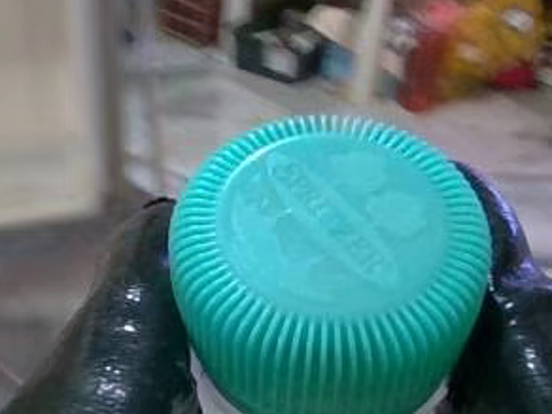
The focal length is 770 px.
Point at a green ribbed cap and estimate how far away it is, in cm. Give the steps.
Position in the image: (331, 239)
Edge pixels: (172, 278), (486, 278)
Size in pixels = 486 - 172 = 314 px
Physical size ≈ 3.0 cm
Distance = focal length * physical size / size in pixels = 770 * 3.0 / 314 = 7.4 cm
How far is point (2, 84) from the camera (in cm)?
92.3
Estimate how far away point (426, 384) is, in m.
0.071
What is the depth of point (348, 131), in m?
0.084
